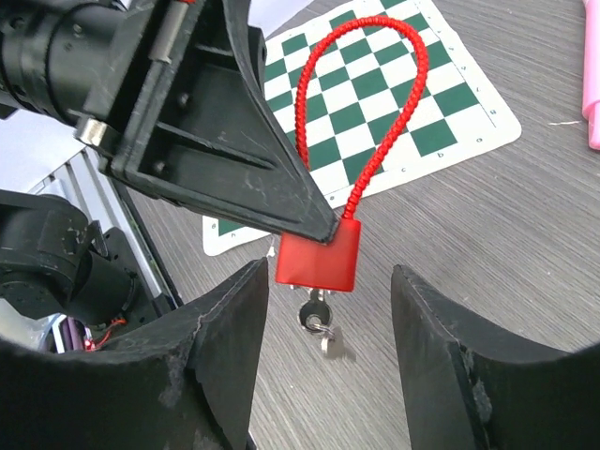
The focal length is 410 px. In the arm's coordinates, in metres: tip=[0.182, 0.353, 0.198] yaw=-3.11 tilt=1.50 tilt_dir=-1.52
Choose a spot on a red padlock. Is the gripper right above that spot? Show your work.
Red padlock: pixel (318, 255)
Spot straight below the gripper: (340, 291)
Offset right in the picture ≈ -0.007 m
Offset up in the picture ≈ 0.014 m
Picture right, in the arm's axes = (cos(yaw), sin(yaw)) = (cos(-3.11), sin(-3.11)) = (-1.000, -0.032)
Picture up, in the arm's axes = (-sin(yaw), cos(yaw)) = (0.032, -1.000)
Move = offset right × picture right + offset up × picture up = -0.007 × (-1.000, -0.032) + 0.014 × (0.032, -1.000) = (0.007, -0.014) m
Target = tip + move = (0.182, 0.353) + (0.007, -0.014) = (0.189, 0.339) m
Length of the move = √(0.007² + (-0.014)²) = 0.016 m
Lined up (within 0.02 m)? 0.016 < 0.02, so yes
